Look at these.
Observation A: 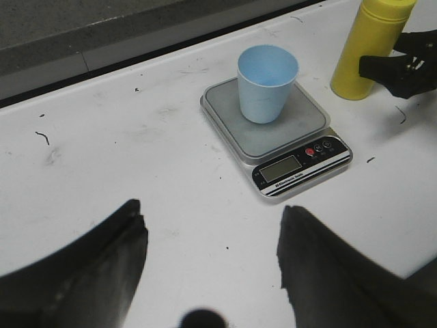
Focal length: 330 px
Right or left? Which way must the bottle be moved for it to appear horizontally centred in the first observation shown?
left
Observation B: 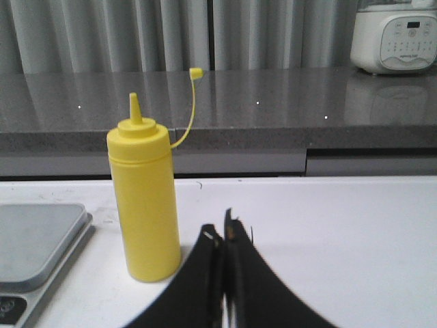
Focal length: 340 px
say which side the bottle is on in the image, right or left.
left
